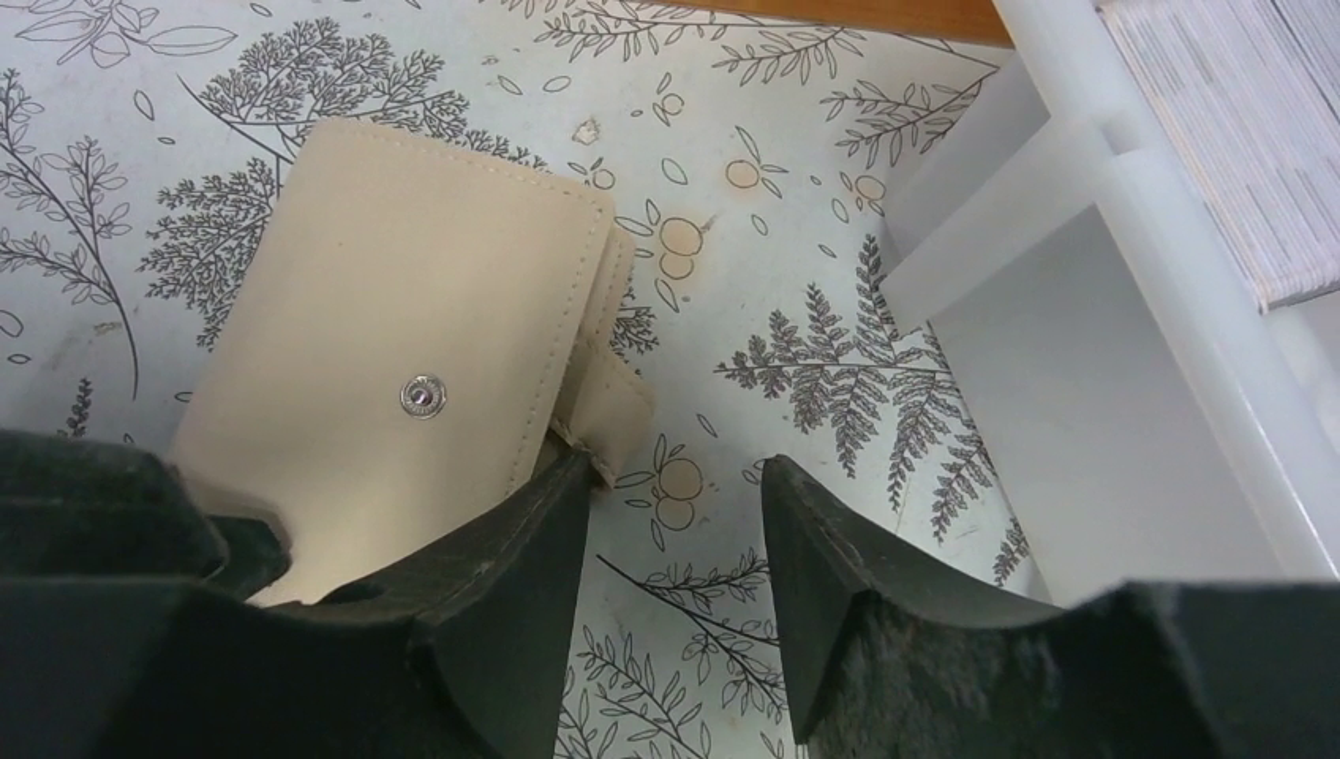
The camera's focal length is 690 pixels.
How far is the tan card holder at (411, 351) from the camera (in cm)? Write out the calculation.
Physical size ≈ 8.7 cm
Opposite edges: (233, 311), (614, 477)
Apparent size = sqrt((614 - 233)^2 + (477 - 311)^2) = 416 px
Distance = focal length * physical size / apparent size = 690 * 8.7 / 416 = 14.4 cm
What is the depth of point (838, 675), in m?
0.08
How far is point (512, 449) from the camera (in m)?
0.14
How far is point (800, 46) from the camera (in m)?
0.19
